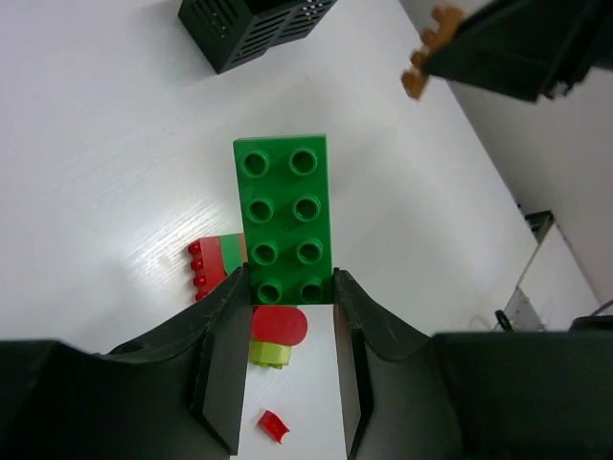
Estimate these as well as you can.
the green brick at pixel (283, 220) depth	5.2 in
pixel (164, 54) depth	15.6 in
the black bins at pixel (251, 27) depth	14.0 in
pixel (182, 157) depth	15.2 in
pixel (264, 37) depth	16.0 in
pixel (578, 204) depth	27.7 in
